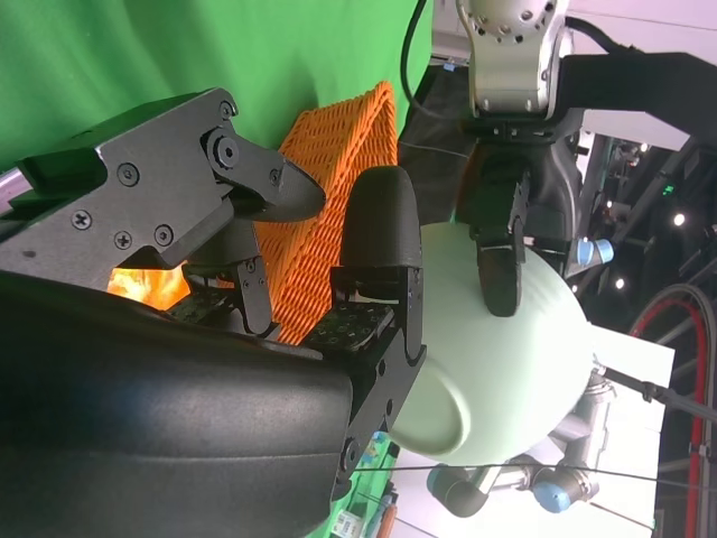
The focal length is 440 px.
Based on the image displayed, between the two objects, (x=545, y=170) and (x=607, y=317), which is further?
(x=607, y=317)

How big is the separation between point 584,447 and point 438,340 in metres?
1.59

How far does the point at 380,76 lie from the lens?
2.015 ft

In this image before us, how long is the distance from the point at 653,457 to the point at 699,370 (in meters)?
2.18

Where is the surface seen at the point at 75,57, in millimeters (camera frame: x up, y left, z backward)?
(103, 141, -210)

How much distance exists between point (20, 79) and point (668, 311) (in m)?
5.06

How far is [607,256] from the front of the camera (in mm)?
1245

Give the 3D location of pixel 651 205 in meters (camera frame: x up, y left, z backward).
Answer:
(0.661, -3.020, -4.541)

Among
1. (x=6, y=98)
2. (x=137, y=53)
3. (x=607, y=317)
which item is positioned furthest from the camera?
(x=607, y=317)

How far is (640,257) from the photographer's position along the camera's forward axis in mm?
4579

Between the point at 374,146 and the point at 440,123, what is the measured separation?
749 mm

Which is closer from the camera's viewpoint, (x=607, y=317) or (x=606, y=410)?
(x=606, y=410)

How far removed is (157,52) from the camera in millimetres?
259

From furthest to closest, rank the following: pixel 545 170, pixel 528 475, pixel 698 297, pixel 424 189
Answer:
1. pixel 698 297
2. pixel 528 475
3. pixel 424 189
4. pixel 545 170

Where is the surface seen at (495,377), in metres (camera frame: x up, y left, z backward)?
(-0.074, -0.089, -0.295)

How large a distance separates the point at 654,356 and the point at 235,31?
2193 millimetres

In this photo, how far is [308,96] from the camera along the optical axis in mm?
447

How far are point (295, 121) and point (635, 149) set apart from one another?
16.548 ft

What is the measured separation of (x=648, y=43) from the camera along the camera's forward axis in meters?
1.86

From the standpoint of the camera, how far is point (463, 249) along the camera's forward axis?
322mm

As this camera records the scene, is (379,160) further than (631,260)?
No

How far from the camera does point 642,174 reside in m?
4.58

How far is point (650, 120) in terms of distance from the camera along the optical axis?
2.20 metres
